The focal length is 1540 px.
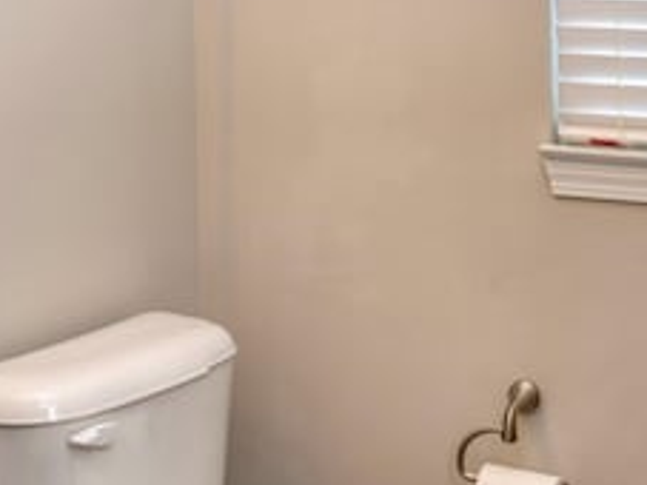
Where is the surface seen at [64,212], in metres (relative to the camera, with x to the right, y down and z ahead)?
(-0.39, -0.05, 2.32)

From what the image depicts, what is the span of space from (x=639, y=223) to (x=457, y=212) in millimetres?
289

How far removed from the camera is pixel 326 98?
2.41 meters

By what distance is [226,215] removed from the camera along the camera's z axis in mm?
2546

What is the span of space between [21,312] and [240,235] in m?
0.43

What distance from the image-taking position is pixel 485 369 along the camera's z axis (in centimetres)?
233

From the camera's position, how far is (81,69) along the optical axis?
233 centimetres

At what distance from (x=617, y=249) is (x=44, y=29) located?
0.89 metres

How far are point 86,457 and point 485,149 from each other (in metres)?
0.73

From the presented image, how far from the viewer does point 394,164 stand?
93.2 inches

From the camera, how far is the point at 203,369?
223 centimetres

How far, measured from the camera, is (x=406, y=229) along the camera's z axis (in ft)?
7.80

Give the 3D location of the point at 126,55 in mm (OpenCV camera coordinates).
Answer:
(-306, -291, 2404)

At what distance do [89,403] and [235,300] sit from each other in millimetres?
557

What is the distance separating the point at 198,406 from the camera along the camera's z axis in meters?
2.23

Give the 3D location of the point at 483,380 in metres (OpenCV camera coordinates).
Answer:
(0.24, 0.21, 2.34)

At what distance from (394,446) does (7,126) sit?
0.78 metres

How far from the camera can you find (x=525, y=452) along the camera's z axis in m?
2.31
